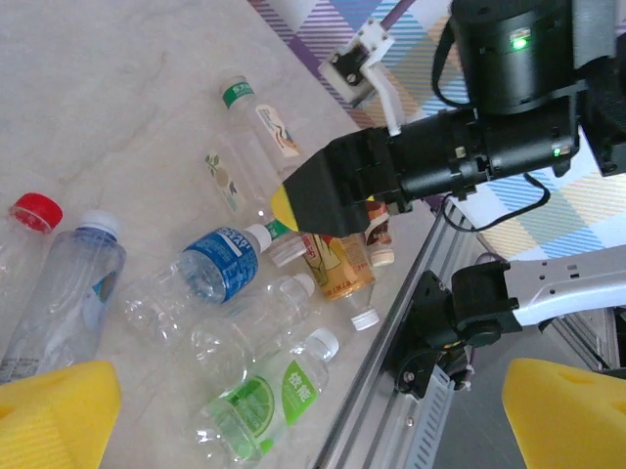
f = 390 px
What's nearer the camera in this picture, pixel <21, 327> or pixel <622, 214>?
pixel <21, 327>
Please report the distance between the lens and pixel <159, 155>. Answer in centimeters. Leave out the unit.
42.8
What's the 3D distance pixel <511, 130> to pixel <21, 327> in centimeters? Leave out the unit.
35.1
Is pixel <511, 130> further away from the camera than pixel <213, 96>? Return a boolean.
false
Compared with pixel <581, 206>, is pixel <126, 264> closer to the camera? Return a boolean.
true
